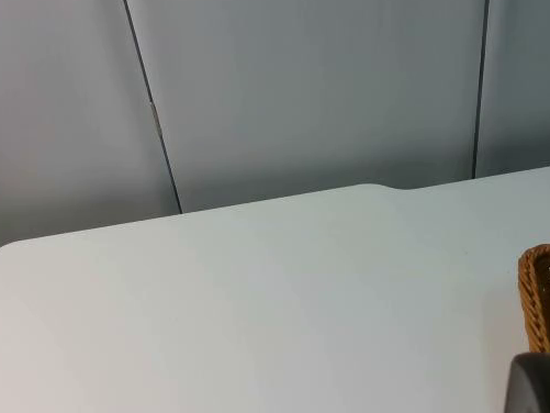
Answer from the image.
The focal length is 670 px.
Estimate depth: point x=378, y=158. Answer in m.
0.908m from the camera.
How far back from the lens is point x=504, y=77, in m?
0.849m or so.
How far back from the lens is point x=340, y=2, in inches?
The camera is 30.6in from point x=340, y=2.
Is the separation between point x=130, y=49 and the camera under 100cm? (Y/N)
Y
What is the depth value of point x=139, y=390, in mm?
Somewhere near 625mm.
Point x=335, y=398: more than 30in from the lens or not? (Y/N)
N
